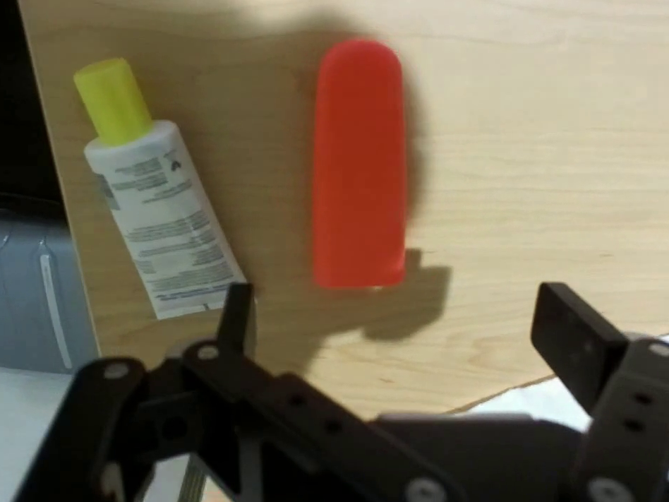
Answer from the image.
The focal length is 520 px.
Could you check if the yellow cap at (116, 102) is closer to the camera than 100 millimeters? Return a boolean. false
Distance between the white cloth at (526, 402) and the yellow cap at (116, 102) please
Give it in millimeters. 260
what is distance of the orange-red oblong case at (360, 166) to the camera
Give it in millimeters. 203
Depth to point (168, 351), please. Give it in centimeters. 28.0
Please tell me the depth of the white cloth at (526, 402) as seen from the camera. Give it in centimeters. 29.8
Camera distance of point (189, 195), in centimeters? 21.6
